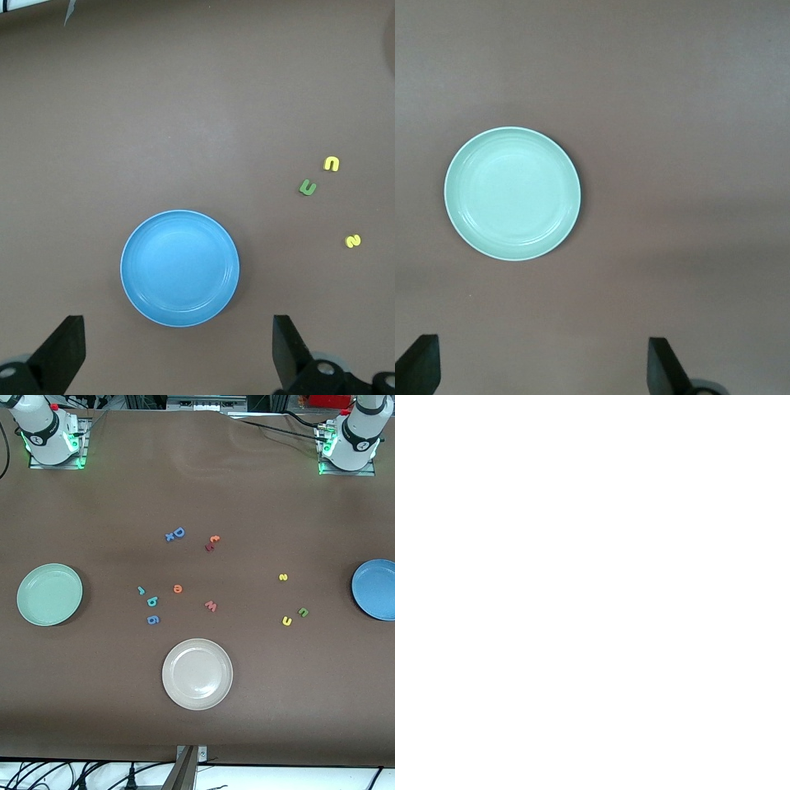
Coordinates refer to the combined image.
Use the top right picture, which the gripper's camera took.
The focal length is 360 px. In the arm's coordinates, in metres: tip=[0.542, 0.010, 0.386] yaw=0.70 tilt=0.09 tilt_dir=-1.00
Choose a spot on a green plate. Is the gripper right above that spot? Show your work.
Green plate: pixel (513, 193)
Where the gripper would land: (563, 203)
Gap right in the picture ~ -0.076 m
Gap up in the picture ~ 0.016 m
Picture right, in the arm's axes = (cos(yaw), sin(yaw)) = (cos(0.70), sin(0.70)) = (0.765, 0.644)
Picture up, in the arm's axes = (-sin(yaw), cos(yaw)) = (-0.644, 0.765)
Move = gap right * picture right + gap up * picture up = -0.076 * (0.765, 0.644) + 0.016 * (-0.644, 0.765) = (-0.068, -0.037) m
Goal = tip + move = (0.542, 0.010) + (-0.068, -0.037) = (0.474, -0.027) m
Distance to move = sqrt((-0.068)**2 + (-0.037)**2) = 0.077 m
Lined up (within 0.02 m)? 0.077 >= 0.02, so no
